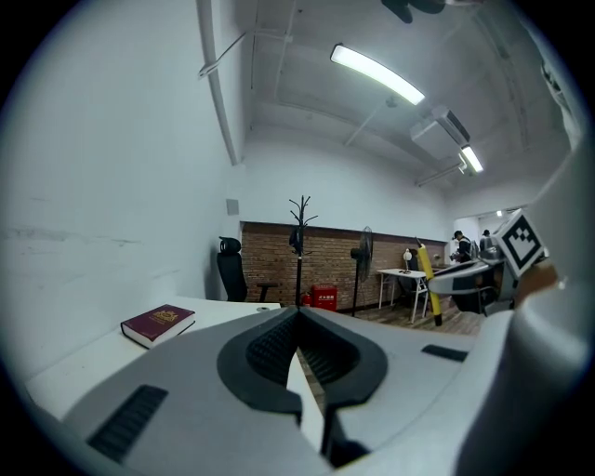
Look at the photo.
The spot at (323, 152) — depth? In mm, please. 2274 mm
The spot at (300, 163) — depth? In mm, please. 2142 mm
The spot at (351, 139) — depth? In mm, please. 2209 mm
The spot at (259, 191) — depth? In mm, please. 1942 mm
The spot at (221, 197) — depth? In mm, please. 1461 mm
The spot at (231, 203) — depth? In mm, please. 1669 mm
